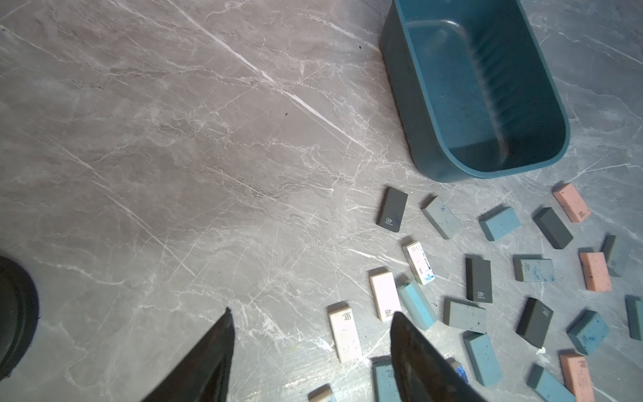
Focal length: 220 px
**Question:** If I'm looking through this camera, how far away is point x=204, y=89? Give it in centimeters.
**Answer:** 26.6 centimeters.

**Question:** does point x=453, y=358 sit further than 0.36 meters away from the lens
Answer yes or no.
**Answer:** No.

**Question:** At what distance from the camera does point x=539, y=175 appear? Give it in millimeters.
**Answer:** 308 millimeters.

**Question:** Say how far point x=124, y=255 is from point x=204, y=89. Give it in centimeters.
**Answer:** 18.7 centimeters.

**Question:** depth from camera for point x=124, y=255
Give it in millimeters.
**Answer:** 224 millimeters.

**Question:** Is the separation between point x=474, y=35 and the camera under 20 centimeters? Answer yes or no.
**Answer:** No.

